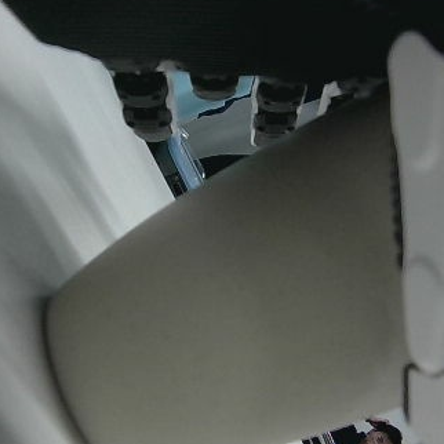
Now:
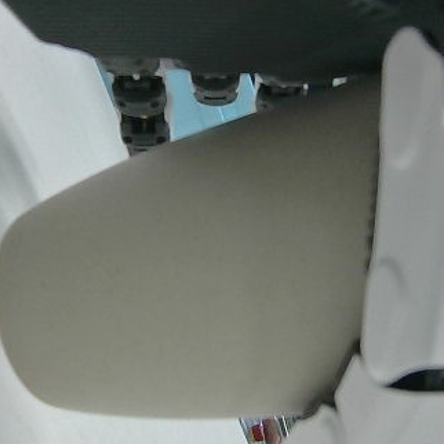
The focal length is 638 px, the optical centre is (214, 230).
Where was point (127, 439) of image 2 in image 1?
hidden
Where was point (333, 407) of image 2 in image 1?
on the gripper
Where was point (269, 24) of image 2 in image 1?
on the gripper
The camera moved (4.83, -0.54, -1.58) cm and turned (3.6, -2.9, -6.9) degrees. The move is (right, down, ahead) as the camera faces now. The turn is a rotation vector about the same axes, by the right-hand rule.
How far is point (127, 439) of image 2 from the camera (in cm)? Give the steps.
In image 1: hidden, so can't triangulate
Estimated depth ≈ 33.1 cm
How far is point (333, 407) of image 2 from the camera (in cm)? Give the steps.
In image 1: it moves with the camera, so can't triangulate
Estimated depth ≈ 10.5 cm
